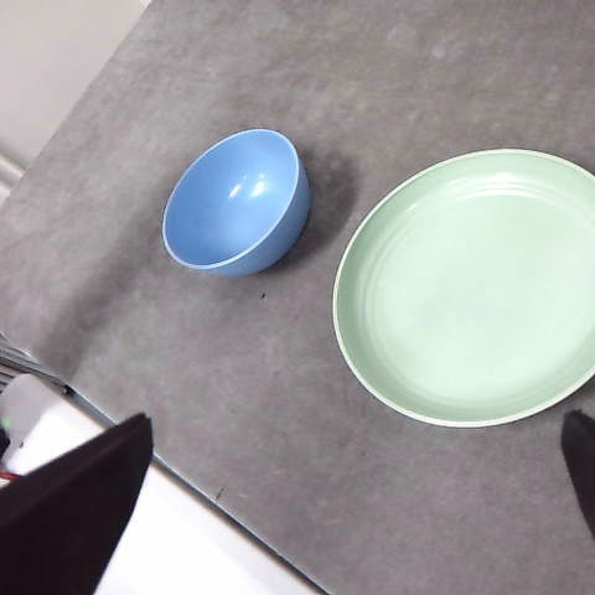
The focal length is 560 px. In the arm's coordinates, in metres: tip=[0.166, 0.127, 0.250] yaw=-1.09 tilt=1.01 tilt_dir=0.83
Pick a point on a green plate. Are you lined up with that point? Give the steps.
Green plate: at (486, 290)
Where the gripper would land if it went straight down: (560, 558)
Gap right in the image ~ -0.016 m
Gap up in the image ~ 0.163 m
Image right, in the arm's axes = (cos(yaw), sin(yaw)) = (cos(-1.09), sin(-1.09)) = (0.462, -0.887)
Image up, in the arm's axes = (-sin(yaw), cos(yaw)) = (0.887, 0.462)
Move = gap right * image right + gap up * image up = -0.016 * (0.462, -0.887) + 0.163 * (0.887, 0.462) = (0.137, 0.089) m
Target = tip + move = (0.166, 0.127) + (0.137, 0.089) = (0.303, 0.216) m
Distance to move = sqrt(0.137**2 + 0.089**2) = 0.163 m
Lined up (within 0.02 m)? 0.163 >= 0.02, so no
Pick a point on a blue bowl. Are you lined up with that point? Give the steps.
Blue bowl: at (238, 205)
Where the gripper would land if it went straight down: (560, 558)
Gap right in the image ~ -0.227 m
Gap up in the image ~ 0.301 m
Image right, in the arm's axes = (cos(yaw), sin(yaw)) = (cos(-1.09), sin(-1.09)) = (0.462, -0.887)
Image up, in the arm's axes = (-sin(yaw), cos(yaw)) = (0.887, 0.462)
Move = gap right * image right + gap up * image up = -0.227 * (0.462, -0.887) + 0.301 * (0.887, 0.462) = (0.162, 0.340) m
Target = tip + move = (0.166, 0.127) + (0.162, 0.340) = (0.328, 0.467) m
Distance to move = sqrt(0.162**2 + 0.340**2) = 0.377 m
Lined up (within 0.02 m)? 0.377 >= 0.02, so no
